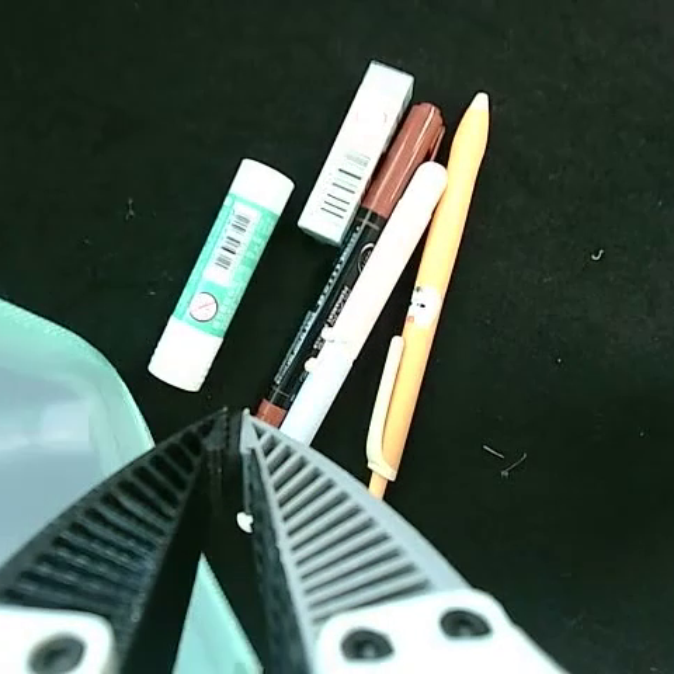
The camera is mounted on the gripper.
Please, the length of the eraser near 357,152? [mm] approximately 65 mm
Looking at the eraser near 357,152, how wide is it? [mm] approximately 17 mm
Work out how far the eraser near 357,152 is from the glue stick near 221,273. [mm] approximately 65 mm
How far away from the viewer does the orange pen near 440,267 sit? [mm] approximately 221 mm
